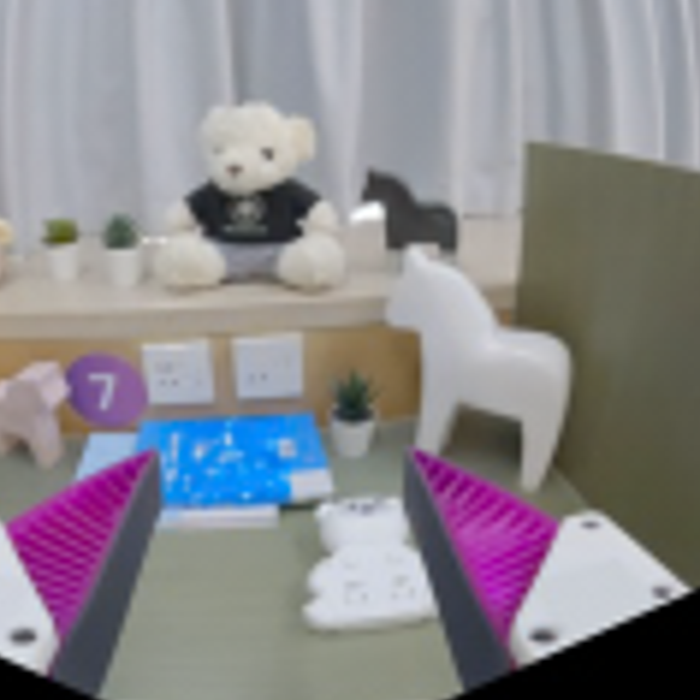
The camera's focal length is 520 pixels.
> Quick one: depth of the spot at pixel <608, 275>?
~19.9 in.
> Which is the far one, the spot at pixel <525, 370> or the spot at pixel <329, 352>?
The spot at pixel <329, 352>.
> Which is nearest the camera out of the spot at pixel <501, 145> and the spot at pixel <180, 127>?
The spot at pixel <180, 127>.
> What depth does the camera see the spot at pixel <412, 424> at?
~29.1 in.
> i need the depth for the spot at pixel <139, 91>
~32.5 in.
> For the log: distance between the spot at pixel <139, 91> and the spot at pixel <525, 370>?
~32.2 in.
